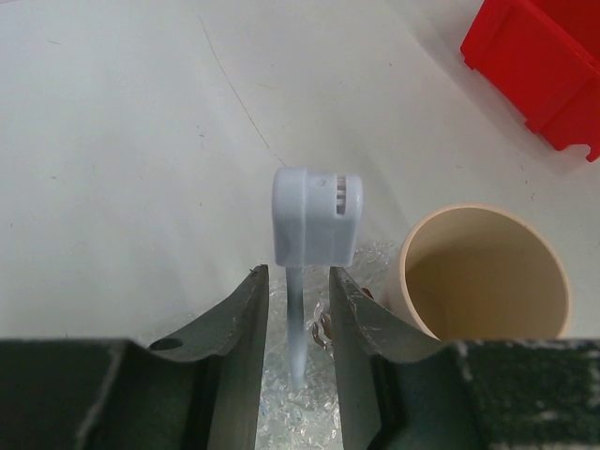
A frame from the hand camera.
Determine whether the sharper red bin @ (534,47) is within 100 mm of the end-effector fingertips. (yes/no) no
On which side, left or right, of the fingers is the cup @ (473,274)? right
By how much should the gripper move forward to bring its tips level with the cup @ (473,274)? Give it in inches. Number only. 1.4
